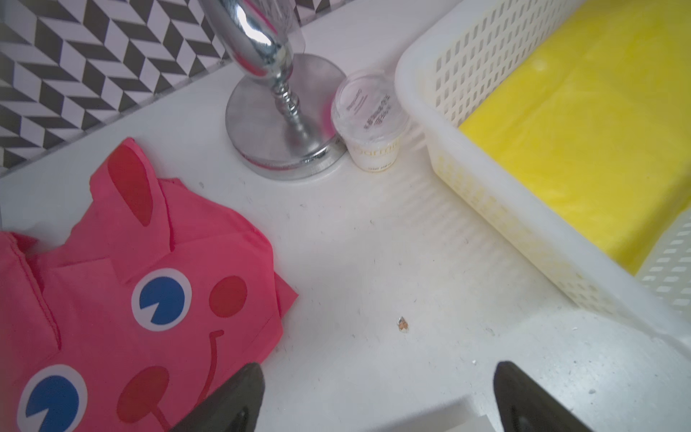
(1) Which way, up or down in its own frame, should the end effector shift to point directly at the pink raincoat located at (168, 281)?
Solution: down
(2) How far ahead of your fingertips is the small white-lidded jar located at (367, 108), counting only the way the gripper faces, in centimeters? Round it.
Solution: 17cm
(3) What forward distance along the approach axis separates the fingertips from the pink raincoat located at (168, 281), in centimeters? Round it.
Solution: 12cm
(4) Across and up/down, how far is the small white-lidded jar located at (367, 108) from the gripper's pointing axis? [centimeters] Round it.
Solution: right 1cm, up 8cm
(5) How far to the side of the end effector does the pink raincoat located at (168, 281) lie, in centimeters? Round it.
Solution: left 18cm
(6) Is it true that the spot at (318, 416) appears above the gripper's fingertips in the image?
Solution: no
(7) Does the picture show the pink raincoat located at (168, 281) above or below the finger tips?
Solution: above
